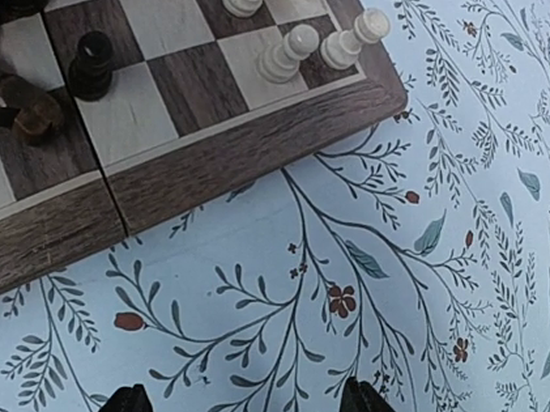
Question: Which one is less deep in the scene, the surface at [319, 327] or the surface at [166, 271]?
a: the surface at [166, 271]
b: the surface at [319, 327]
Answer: a

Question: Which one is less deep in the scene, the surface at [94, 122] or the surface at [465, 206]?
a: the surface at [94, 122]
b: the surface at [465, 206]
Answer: a

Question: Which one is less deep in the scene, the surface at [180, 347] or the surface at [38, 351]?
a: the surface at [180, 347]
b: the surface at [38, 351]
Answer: b

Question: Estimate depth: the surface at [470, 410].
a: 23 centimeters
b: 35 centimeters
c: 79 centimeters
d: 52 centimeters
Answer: a

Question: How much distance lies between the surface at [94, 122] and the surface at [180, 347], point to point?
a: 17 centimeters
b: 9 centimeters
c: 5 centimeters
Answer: b

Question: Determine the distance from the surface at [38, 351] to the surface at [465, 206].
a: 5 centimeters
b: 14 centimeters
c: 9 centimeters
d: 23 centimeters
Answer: d

